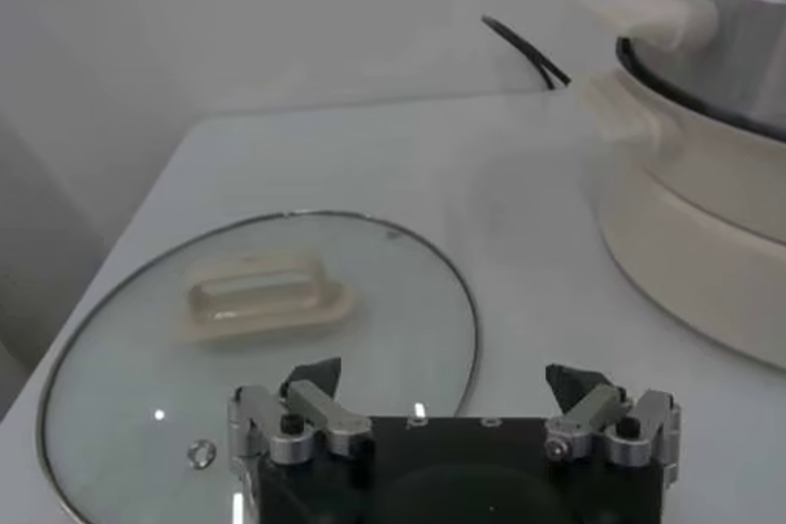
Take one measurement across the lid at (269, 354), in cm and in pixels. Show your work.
Physical size: about 28.4 cm
Edges: (45, 469), (449, 262)
Size in the image = sqrt((449 - 45)^2 + (469 - 262)^2) = 454 px
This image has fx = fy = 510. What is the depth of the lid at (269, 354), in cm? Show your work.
Distance from the camera = focal length * physical size / size in the image = 510 * 28.4 / 454 = 31.9 cm
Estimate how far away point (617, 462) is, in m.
0.15
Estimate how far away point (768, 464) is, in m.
0.27
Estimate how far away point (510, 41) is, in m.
0.60
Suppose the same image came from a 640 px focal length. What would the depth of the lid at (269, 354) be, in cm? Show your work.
Distance from the camera = focal length * physical size / size in the image = 640 * 28.4 / 454 = 40.0 cm
